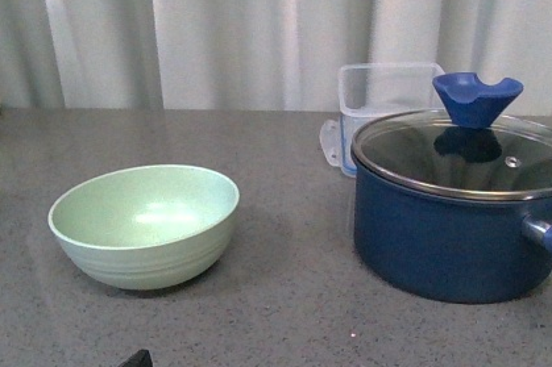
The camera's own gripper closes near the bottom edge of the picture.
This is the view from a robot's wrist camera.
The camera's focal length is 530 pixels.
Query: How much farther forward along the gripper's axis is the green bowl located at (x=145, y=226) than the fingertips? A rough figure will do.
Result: Approximately 30 centimetres
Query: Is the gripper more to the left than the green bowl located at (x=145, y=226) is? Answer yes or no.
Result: No
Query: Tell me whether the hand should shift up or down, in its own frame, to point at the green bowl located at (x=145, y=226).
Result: Down
